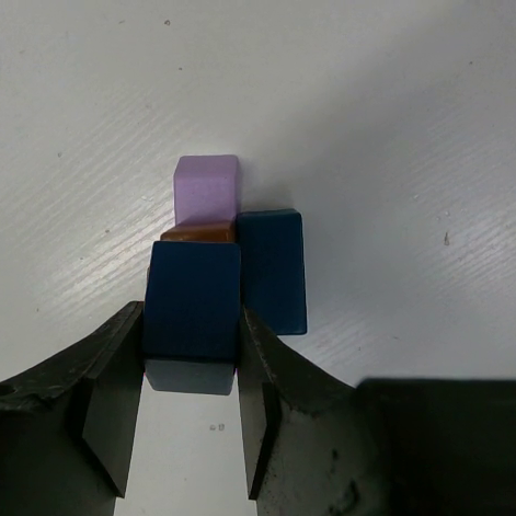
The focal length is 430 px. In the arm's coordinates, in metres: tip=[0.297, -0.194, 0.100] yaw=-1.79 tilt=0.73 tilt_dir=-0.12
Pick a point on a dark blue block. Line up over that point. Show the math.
Dark blue block: at (192, 307)
Going straight down, the gripper lands at: (189, 315)
Offset right in the picture: about 0.004 m
Offset up in the picture: about 0.007 m
Picture right, in the arm's axes = (cos(yaw), sin(yaw)) = (cos(-1.79), sin(-1.79)) = (-0.217, -0.976)
Picture up, in the arm's axes = (-sin(yaw), cos(yaw)) = (0.976, -0.217)
Move = offset right * picture right + offset up * picture up = 0.004 * (-0.217, -0.976) + 0.007 * (0.976, -0.217) = (0.006, -0.005) m
Target = tip + move = (0.297, -0.194) + (0.006, -0.005) = (0.303, -0.199) m
Distance to move = sqrt(0.006^2 + (-0.005)^2) = 0.008 m
Already lined up (within 0.02 m)? 0.008 < 0.02, so yes
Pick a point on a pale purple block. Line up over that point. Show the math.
Pale purple block: at (207, 188)
Going straight down, the gripper lands at: (189, 315)
Offset right in the picture: about 0.000 m
Offset up in the picture: about 0.044 m
Picture right, in the arm's axes = (cos(yaw), sin(yaw)) = (cos(-1.79), sin(-1.79)) = (-0.217, -0.976)
Picture up, in the arm's axes = (-sin(yaw), cos(yaw)) = (0.976, -0.217)
Move = offset right * picture right + offset up * picture up = 0.000 * (-0.217, -0.976) + 0.044 * (0.976, -0.217) = (0.043, -0.010) m
Target = tip + move = (0.297, -0.194) + (0.043, -0.010) = (0.340, -0.204) m
Distance to move = sqrt(0.043^2 + (-0.010)^2) = 0.044 m
Already lined up (within 0.02 m)? 0.044 >= 0.02, so no
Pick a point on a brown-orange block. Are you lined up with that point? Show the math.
Brown-orange block: at (198, 231)
Going straight down, the gripper lands at: (189, 315)
Offset right in the picture: about -0.001 m
Offset up in the picture: about 0.026 m
Picture right, in the arm's axes = (cos(yaw), sin(yaw)) = (cos(-1.79), sin(-1.79)) = (-0.217, -0.976)
Picture up, in the arm's axes = (-sin(yaw), cos(yaw)) = (0.976, -0.217)
Move = offset right * picture right + offset up * picture up = -0.001 * (-0.217, -0.976) + 0.026 * (0.976, -0.217) = (0.026, -0.005) m
Target = tip + move = (0.297, -0.194) + (0.026, -0.005) = (0.323, -0.199) m
Distance to move = sqrt(0.026^2 + (-0.005)^2) = 0.026 m
Lined up (within 0.02 m)? 0.026 >= 0.02, so no
